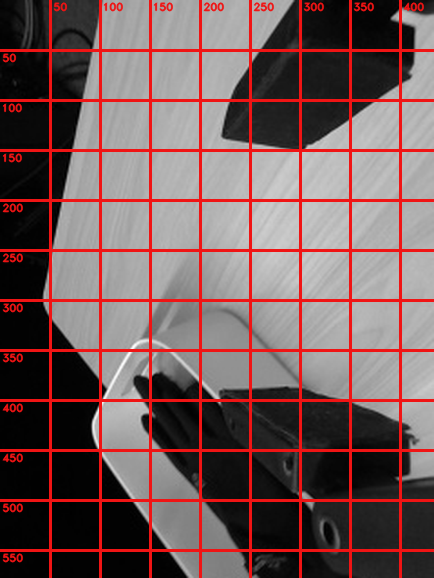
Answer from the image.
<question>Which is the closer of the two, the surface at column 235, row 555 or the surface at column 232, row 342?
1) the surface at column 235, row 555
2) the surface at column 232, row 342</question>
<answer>2</answer>
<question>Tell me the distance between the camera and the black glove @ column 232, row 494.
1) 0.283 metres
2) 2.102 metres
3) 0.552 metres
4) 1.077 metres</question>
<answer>1</answer>
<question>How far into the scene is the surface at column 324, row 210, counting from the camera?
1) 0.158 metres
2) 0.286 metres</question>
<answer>2</answer>
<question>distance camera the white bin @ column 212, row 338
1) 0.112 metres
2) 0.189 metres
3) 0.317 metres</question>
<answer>3</answer>
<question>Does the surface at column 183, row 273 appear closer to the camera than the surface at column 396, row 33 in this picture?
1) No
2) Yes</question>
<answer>1</answer>
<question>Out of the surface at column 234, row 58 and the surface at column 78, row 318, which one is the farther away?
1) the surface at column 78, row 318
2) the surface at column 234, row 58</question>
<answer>1</answer>
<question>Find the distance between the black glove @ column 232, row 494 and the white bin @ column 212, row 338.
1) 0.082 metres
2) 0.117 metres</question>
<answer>2</answer>
